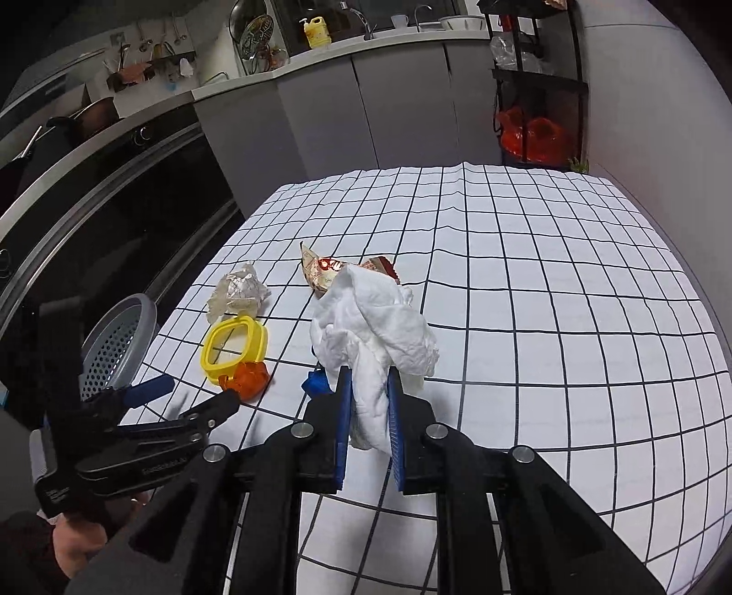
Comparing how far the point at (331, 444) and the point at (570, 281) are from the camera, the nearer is the point at (331, 444).
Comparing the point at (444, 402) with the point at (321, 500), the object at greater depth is the point at (444, 402).
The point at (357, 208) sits 39.3cm from the camera.
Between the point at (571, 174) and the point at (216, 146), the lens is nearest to the point at (571, 174).
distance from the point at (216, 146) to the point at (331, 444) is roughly 94.7cm
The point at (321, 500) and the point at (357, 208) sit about 36.6cm from each other.
